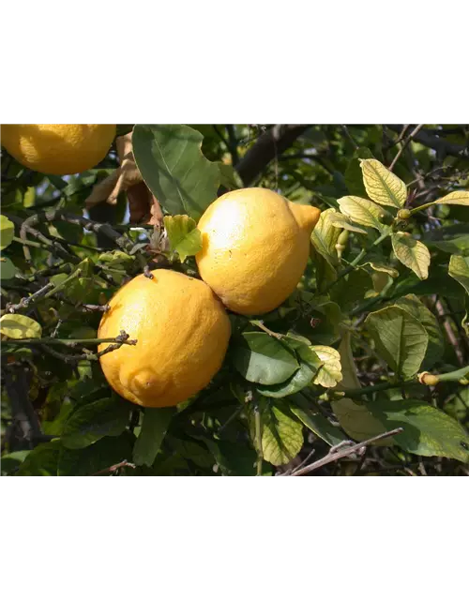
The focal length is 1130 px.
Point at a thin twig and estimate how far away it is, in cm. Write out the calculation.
Pixel: (343, 454)
Edge pixels: (291, 475), (401, 428)
Size in the image = √((401 - 291)² + (475 - 428)²) = 120 px
Real size ≈ 5.5 cm
Distance from the camera = focal length · real size / size in the image = 1130 · 5.5 / 120 = 51.8 cm
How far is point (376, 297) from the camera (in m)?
0.70
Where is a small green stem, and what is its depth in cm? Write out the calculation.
Pixel: (378, 388)
Edge pixels: (340, 393), (417, 382)
Size in the image = √((417 - 340)² + (393 - 382)²) = 78 px
Real size ≈ 4.6 cm
Distance from the camera = focal length · real size / size in the image = 1130 · 4.6 / 78 = 66.6 cm
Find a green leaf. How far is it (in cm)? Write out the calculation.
Pixel: (176, 168)
Edge pixels: (146, 126), (204, 210)
Size in the image = √((204 - 146)² + (210 - 126)²) = 102 px
Real size ≈ 5.9 cm
Distance from the camera = focal length · real size / size in the image = 1130 · 5.9 / 102 = 65.4 cm
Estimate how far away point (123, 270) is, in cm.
65.4
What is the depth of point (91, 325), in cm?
67.6
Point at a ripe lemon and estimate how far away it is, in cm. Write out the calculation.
Pixel: (164, 338)
Edge pixels: (137, 403), (190, 277)
Size in the image = √((190 - 137)² + (403 - 277)²) = 137 px
Real size ≈ 7.3 cm
Distance from the camera = focal length · real size / size in the image = 1130 · 7.3 / 137 = 60.2 cm
